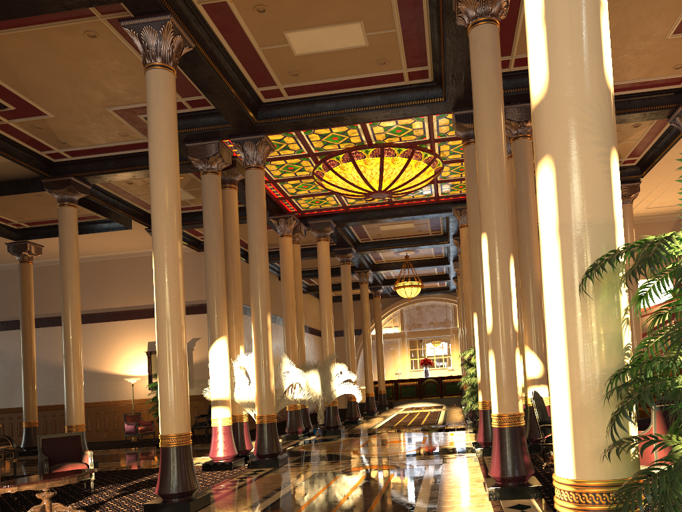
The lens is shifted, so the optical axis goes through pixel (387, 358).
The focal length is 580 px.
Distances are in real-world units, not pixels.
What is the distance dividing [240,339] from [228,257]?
5.30ft

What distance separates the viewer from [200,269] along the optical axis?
63.2ft

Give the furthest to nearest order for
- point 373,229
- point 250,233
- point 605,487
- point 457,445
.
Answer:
point 373,229 > point 457,445 > point 250,233 > point 605,487

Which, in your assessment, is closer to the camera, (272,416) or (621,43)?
(621,43)

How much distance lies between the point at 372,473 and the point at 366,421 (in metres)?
11.7

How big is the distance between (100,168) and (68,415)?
195 inches

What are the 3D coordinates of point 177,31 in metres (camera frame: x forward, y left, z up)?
(7.06, 2.61, 3.99)

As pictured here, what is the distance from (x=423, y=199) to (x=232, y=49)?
7.99 meters

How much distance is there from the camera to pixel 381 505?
6.46 metres

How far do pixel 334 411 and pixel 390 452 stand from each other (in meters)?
4.95

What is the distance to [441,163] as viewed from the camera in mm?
12834

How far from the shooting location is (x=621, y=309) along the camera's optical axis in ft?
7.85

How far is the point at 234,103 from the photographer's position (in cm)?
912

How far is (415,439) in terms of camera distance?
521 inches

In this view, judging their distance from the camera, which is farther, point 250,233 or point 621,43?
point 250,233

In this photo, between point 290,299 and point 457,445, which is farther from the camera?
point 290,299

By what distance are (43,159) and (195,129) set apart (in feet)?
11.9

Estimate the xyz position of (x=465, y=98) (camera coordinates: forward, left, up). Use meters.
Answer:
(9.47, -1.23, 4.26)

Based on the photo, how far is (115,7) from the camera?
714 cm

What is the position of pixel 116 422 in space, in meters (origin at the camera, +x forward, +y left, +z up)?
(19.43, 9.04, -2.11)

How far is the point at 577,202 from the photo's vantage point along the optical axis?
94.0 inches

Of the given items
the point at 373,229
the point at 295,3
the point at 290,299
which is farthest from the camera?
the point at 373,229

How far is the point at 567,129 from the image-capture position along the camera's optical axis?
7.90 feet
